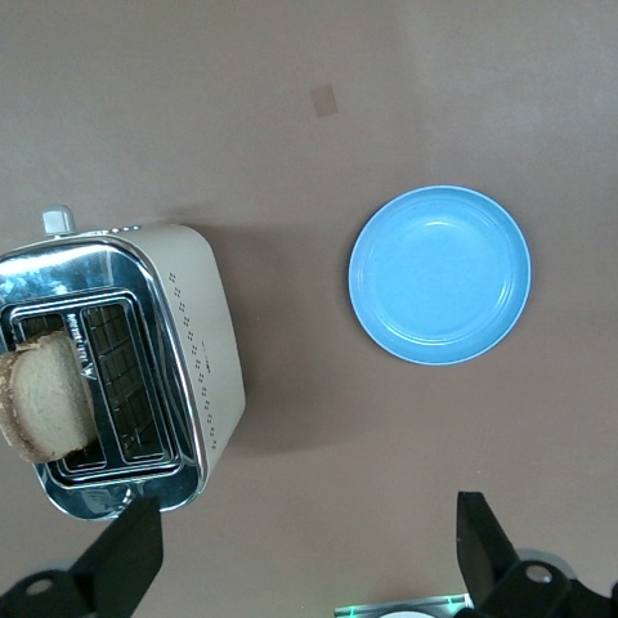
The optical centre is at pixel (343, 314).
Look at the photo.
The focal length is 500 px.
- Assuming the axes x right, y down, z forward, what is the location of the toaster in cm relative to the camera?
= (-16.4, -1.7, 39.3)
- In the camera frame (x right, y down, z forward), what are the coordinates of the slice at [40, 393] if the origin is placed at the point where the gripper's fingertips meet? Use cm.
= (-22.9, 0.0, 22.5)
